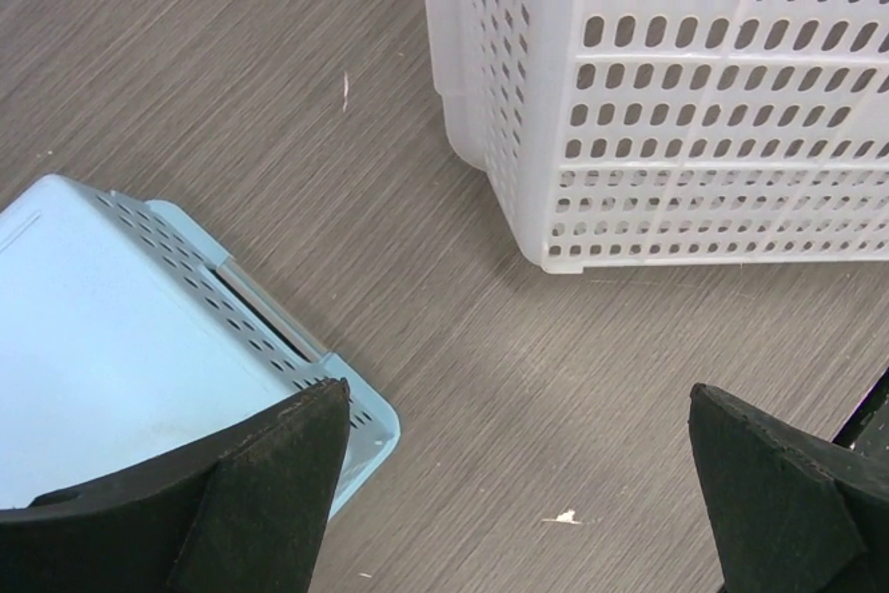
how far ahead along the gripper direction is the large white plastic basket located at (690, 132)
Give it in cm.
11.6 cm
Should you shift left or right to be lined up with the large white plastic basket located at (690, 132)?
right
